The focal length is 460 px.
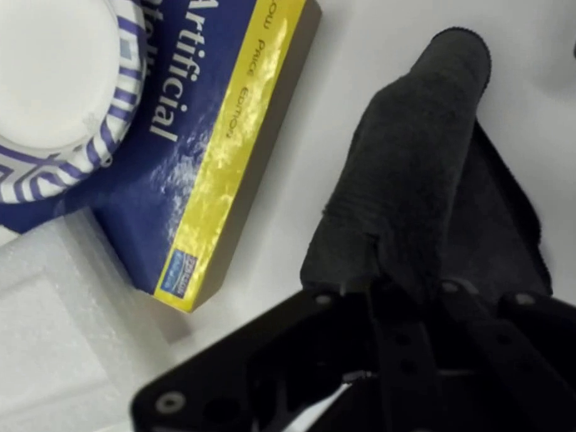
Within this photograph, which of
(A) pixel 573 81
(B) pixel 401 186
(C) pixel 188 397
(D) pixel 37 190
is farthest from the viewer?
(A) pixel 573 81

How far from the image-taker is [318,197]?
286 mm

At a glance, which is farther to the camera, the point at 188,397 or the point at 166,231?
the point at 166,231

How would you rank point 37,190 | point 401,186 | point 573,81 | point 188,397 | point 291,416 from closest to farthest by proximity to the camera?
point 188,397, point 291,416, point 401,186, point 37,190, point 573,81

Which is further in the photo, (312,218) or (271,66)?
(312,218)

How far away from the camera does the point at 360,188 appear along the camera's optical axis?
152 mm

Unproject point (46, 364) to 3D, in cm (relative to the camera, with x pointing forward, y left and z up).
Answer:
(25.2, 12.9, -8.0)

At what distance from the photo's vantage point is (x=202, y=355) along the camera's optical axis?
99 mm

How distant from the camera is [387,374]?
0.280ft

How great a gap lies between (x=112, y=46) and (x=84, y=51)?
17mm

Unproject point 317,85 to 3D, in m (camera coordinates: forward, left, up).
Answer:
(0.279, -0.018, 0.079)

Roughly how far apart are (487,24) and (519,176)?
89 millimetres

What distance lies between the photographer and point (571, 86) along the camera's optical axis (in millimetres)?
252

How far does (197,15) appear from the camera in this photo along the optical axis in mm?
243

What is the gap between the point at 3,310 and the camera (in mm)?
252

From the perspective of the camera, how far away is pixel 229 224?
0.859 feet

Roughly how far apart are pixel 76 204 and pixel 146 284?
61 mm

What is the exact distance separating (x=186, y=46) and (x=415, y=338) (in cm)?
20.6

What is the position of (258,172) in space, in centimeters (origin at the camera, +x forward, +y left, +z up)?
(27.6, 1.8, 2.6)

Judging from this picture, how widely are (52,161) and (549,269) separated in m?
0.285

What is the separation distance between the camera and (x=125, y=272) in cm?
26.3

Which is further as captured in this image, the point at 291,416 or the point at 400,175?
the point at 400,175

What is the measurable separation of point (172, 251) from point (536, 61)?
0.231m
